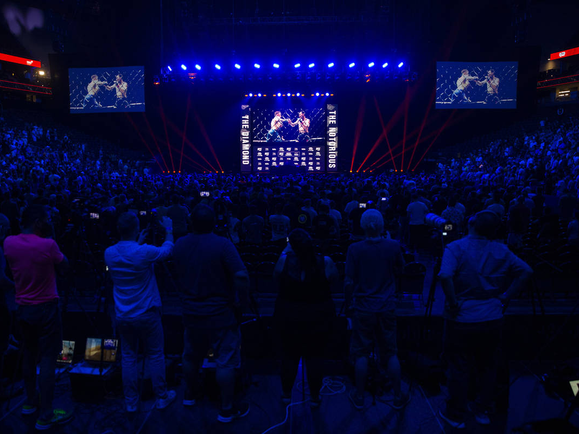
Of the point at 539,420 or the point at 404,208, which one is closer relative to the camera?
the point at 539,420

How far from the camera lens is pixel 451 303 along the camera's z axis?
3.31 m

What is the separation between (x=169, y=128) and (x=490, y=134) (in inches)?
796

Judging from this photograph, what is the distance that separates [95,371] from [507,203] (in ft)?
34.4

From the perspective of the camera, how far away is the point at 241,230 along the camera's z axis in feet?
27.0

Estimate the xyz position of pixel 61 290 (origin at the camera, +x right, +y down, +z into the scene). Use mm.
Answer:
(-3552, 1143, 6681)

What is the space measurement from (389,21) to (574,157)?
13282mm

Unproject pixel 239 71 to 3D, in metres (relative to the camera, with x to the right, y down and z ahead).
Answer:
(-2.42, -7.03, 21.00)

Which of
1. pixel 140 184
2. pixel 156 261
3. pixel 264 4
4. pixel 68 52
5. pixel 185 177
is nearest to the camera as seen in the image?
pixel 156 261

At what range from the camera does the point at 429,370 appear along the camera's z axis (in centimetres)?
417

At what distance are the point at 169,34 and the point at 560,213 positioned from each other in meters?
22.9

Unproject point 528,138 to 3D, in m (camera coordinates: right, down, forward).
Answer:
(12.22, -4.02, 22.53)

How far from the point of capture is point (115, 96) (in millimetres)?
23960

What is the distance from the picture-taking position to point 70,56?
2715cm

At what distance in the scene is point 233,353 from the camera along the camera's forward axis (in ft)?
11.5

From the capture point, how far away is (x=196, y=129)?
2763 centimetres

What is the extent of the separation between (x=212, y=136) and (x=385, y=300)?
25456 millimetres

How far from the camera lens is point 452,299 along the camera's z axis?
330cm

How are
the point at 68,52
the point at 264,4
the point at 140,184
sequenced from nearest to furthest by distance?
the point at 140,184 < the point at 264,4 < the point at 68,52

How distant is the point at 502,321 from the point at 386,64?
19.2m

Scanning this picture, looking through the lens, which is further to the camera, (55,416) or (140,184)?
(140,184)

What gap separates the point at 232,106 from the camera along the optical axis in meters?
27.4

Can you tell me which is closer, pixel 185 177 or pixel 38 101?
pixel 185 177
